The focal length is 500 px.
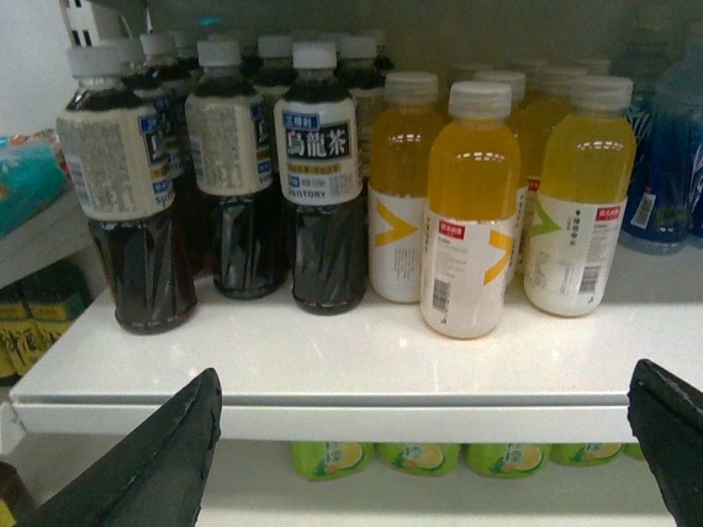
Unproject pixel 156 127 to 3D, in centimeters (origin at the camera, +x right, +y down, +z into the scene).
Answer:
(-13.7, -9.5, 35.4)

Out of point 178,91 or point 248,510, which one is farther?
point 248,510

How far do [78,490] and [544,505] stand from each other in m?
0.58

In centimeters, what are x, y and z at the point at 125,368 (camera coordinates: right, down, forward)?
(-16.7, 7.8, 37.3)

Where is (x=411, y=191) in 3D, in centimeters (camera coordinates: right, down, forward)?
(4.6, -5.5, 38.0)

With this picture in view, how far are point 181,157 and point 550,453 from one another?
519 mm

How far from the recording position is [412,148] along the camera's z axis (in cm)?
36.9

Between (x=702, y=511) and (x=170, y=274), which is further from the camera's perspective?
(x=170, y=274)

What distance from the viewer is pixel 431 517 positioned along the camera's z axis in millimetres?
532

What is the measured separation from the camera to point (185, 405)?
0.09 m

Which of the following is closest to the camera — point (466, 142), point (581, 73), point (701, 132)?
point (466, 142)

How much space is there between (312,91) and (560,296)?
0.25 meters

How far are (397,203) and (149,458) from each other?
32.6 cm

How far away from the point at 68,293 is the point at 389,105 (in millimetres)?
478

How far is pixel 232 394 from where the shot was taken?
0.35 m

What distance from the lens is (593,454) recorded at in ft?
1.85

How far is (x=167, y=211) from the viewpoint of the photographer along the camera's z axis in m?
0.38

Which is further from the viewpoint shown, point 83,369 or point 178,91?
point 178,91

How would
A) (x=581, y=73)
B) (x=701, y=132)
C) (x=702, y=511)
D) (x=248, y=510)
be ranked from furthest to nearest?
(x=248, y=510), (x=701, y=132), (x=581, y=73), (x=702, y=511)

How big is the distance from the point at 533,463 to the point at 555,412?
0.886 feet

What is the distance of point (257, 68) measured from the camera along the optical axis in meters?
0.44

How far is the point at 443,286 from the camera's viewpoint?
1.198 ft

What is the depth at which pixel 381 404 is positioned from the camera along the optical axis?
0.34 metres
